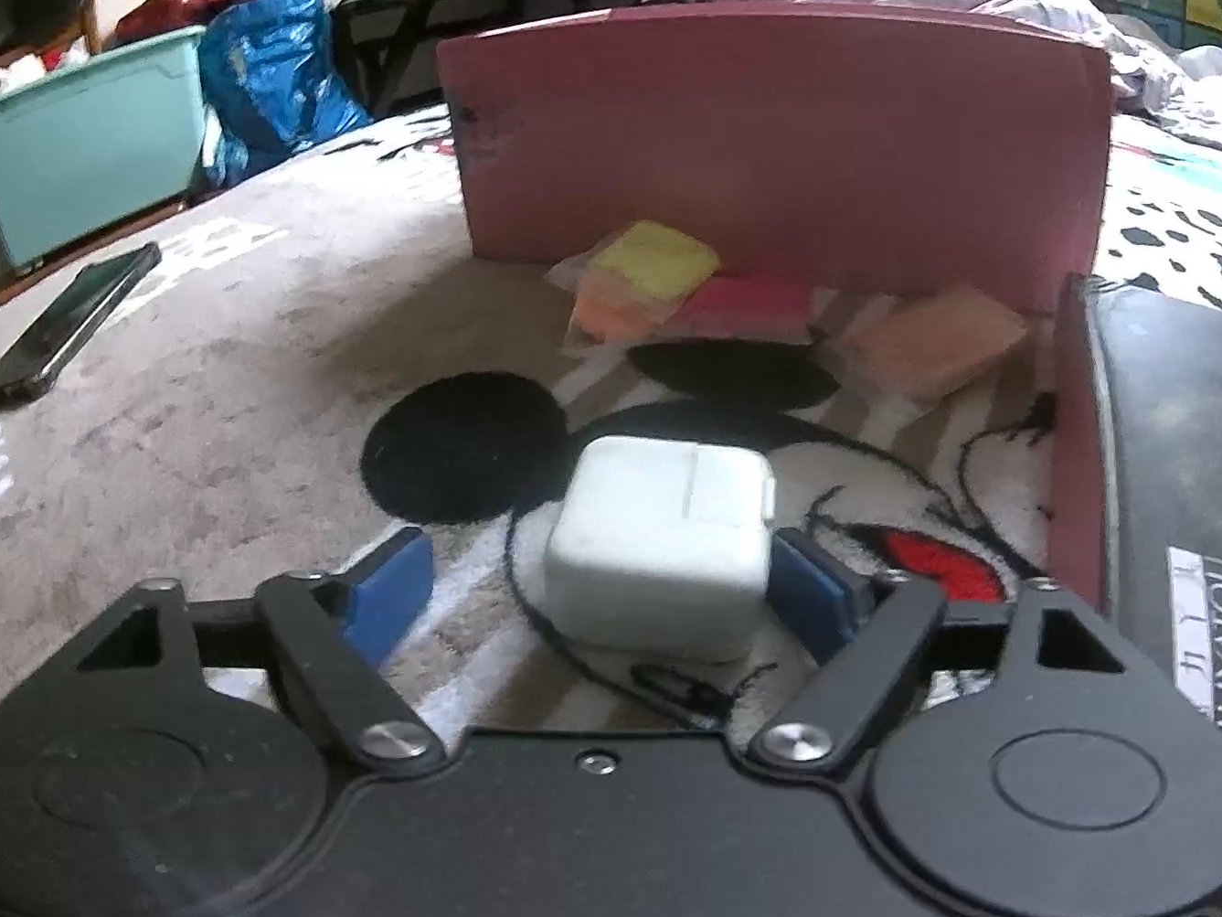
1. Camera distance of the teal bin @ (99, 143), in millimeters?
845 millimeters
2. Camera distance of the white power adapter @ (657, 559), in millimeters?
108 millimeters
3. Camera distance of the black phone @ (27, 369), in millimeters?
257 millimeters
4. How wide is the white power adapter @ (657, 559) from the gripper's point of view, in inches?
1.5 inches
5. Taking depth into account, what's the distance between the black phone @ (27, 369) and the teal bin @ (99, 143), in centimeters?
88.1 centimeters
